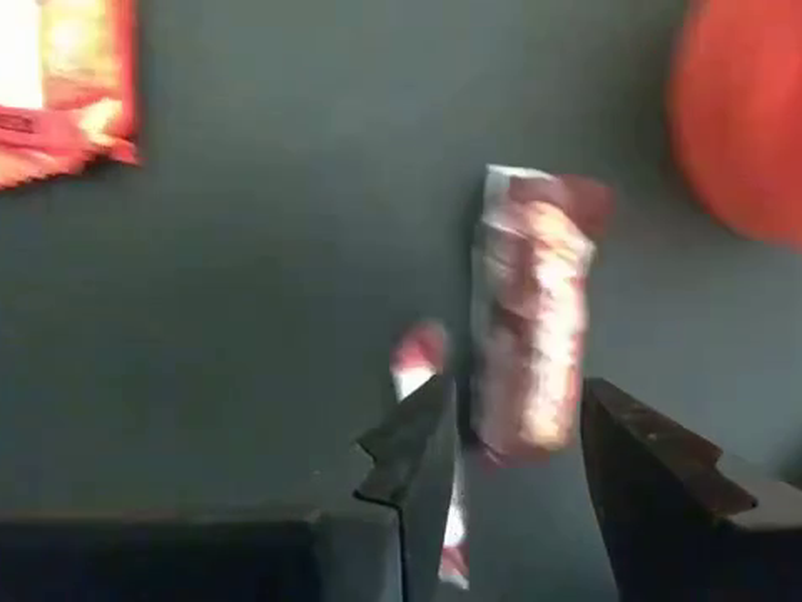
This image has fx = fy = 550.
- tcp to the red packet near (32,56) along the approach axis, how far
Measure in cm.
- Approximately 3.5 centimetres.
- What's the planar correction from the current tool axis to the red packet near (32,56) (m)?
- Shift 0.108 metres left and 0.065 metres up.
